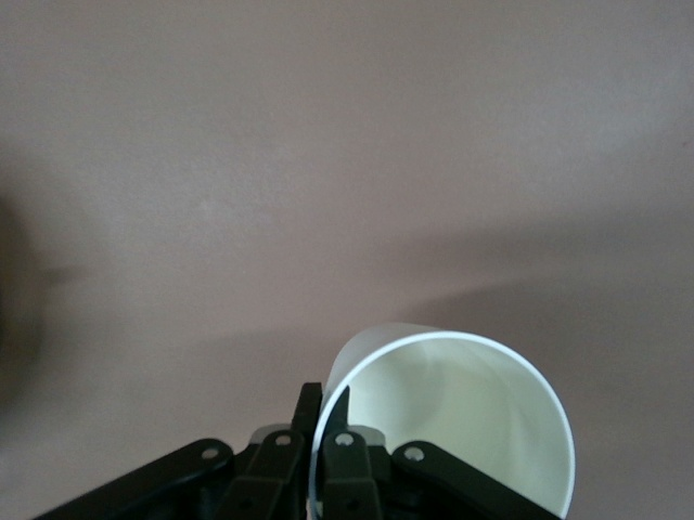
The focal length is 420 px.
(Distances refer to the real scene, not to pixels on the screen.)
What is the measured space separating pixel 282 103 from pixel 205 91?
0.055m

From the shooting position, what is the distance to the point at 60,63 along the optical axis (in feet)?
0.971

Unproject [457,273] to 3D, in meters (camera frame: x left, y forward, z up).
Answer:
(-0.078, 0.306, -0.006)

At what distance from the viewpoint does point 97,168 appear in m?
0.304

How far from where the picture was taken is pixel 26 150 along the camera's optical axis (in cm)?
30.3

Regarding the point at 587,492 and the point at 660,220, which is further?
the point at 587,492

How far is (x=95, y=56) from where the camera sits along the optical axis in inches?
11.62

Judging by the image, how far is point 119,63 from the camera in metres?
0.295

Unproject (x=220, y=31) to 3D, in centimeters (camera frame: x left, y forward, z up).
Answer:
(9.1, 29.2, 16.3)

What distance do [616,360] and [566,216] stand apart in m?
0.115

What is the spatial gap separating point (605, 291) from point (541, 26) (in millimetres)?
193

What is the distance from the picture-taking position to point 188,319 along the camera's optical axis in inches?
12.38

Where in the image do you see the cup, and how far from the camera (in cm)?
(466, 423), 19.3 cm

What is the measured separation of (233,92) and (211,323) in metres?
0.168

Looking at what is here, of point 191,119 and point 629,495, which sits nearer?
point 191,119

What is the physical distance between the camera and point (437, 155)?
298 millimetres

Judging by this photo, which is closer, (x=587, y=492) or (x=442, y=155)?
(x=442, y=155)

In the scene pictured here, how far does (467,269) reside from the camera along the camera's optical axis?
30.6cm
